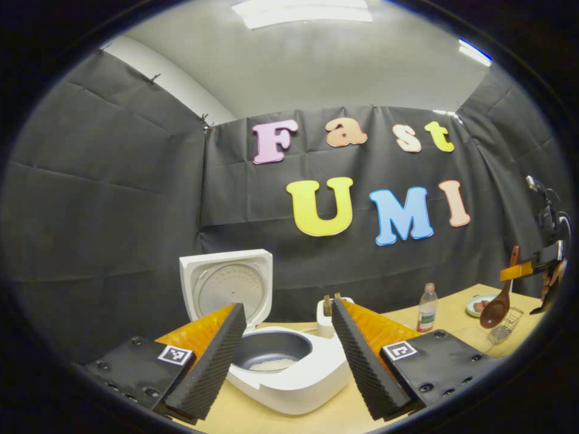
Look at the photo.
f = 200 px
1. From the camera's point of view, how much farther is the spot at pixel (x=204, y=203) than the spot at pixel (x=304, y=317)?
I'd say 220mm.
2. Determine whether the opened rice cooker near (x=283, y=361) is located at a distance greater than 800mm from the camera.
Nope
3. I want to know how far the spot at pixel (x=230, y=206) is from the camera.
It's about 1066mm away.
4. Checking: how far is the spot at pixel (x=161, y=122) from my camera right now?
It's roughly 800mm from the lens.
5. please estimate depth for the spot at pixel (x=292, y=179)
About 1035mm.
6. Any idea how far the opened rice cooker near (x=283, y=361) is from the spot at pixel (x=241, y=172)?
roughly 1087mm
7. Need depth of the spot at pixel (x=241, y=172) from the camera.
Approximately 1107mm.
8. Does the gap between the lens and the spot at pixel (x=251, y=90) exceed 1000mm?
Yep
